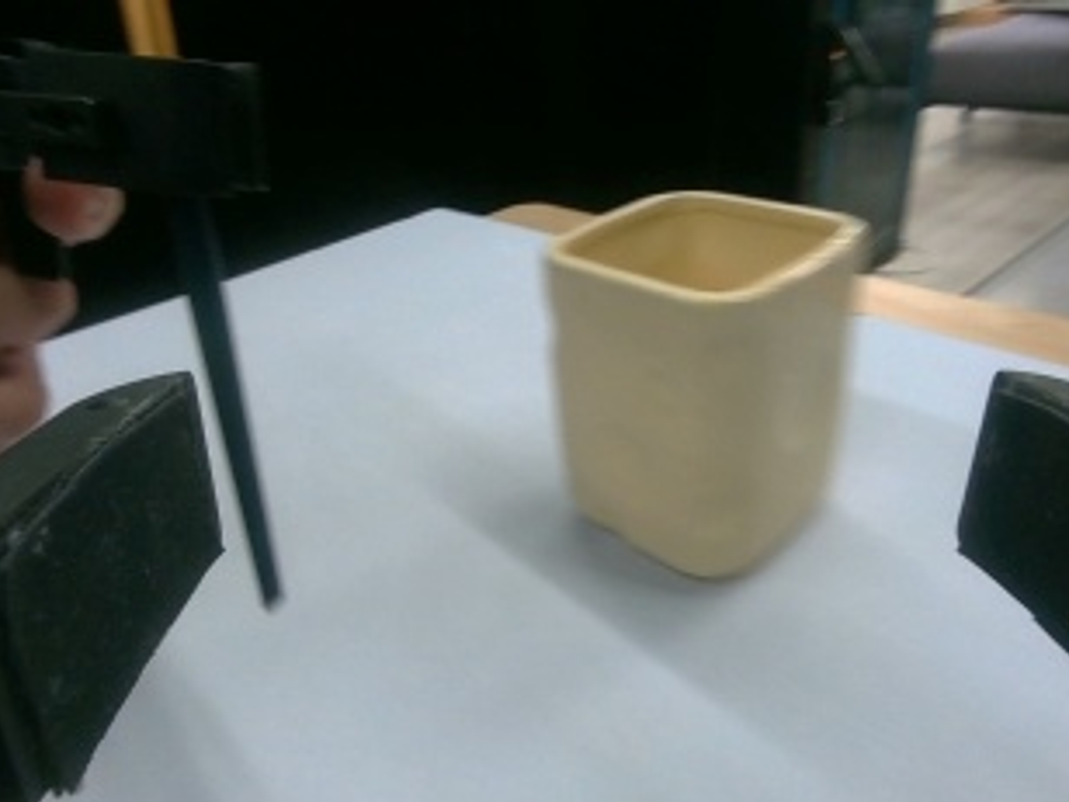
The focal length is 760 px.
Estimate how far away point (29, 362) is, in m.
0.199
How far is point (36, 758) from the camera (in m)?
0.061
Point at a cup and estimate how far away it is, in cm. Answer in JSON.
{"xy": [727, 463], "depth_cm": 23.3}
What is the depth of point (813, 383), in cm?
24.1
